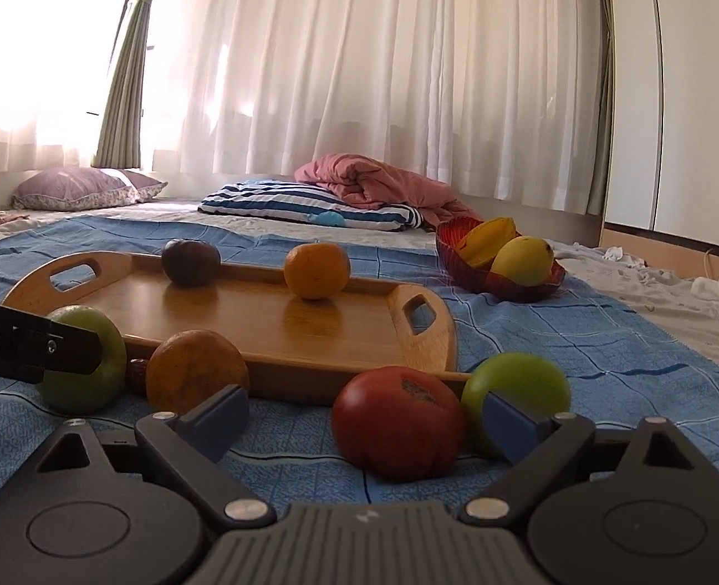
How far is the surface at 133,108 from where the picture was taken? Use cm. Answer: 154.7
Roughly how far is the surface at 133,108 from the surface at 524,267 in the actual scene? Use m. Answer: 1.798
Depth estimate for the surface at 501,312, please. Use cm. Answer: 44.7
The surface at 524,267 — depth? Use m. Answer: 0.537
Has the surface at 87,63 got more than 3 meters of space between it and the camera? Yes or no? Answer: no
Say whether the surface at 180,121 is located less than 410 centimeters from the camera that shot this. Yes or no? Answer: yes
